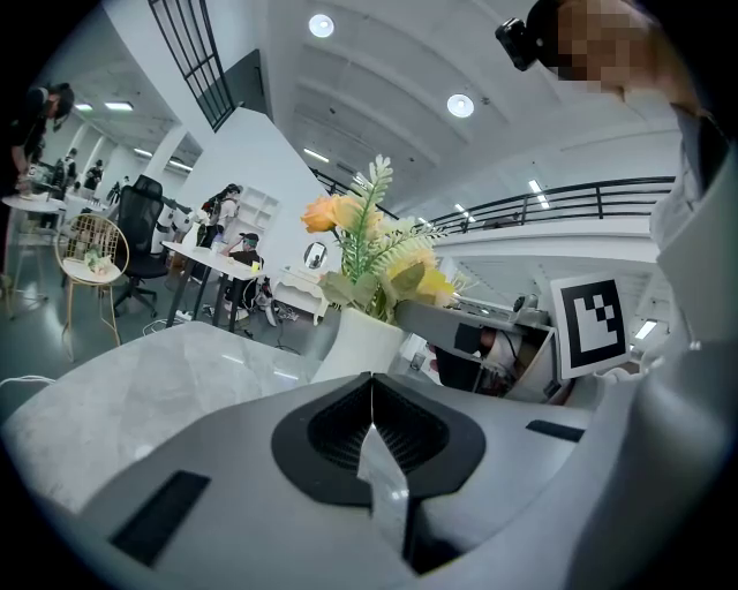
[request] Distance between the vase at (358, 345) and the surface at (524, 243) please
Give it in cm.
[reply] Around 298.4 cm, point to point.
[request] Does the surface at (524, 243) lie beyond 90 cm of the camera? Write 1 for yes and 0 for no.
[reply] 1
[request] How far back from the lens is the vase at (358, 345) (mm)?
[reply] 173 mm, roughly.
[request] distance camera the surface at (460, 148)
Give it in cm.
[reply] Close to 408.2 cm.
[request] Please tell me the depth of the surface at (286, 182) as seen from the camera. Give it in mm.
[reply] Looks like 2889 mm.
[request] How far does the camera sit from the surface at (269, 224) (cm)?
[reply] I'd estimate 288.0 cm.
